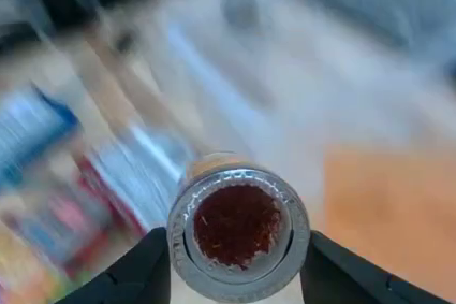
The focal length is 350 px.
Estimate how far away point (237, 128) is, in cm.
44.4
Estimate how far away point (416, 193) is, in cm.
36.2
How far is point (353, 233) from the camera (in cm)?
34.4
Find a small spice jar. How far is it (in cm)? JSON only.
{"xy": [237, 223], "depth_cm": 10.3}
